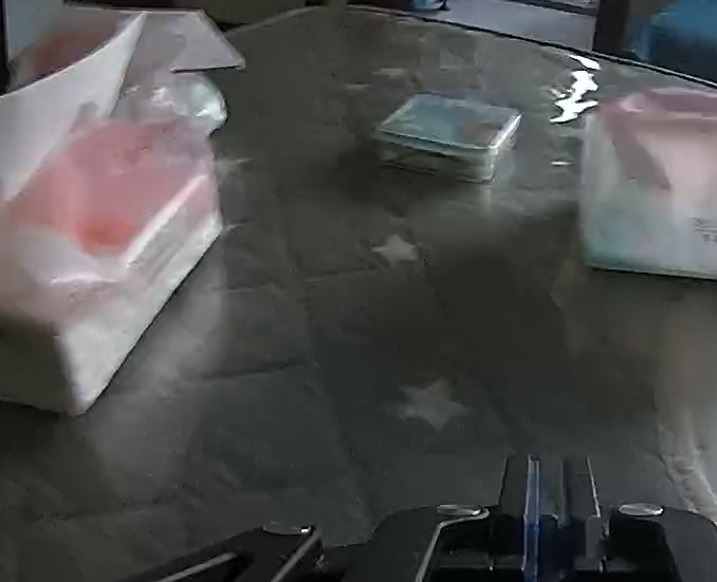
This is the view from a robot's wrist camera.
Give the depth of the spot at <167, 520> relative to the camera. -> 22.4 cm from the camera.
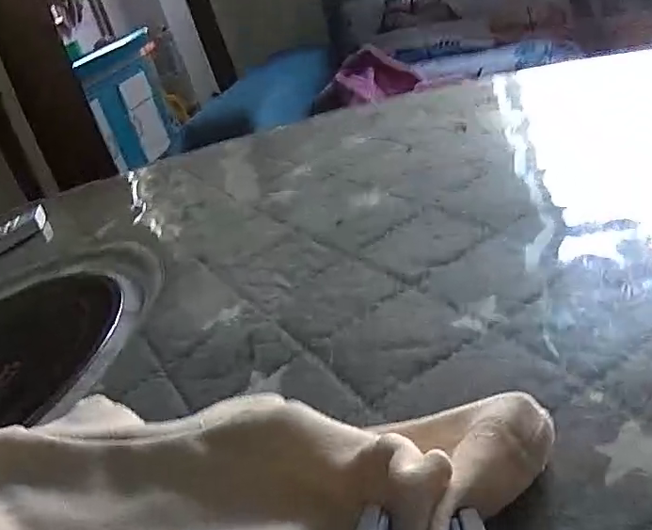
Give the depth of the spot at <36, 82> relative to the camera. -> 241.6 cm from the camera.
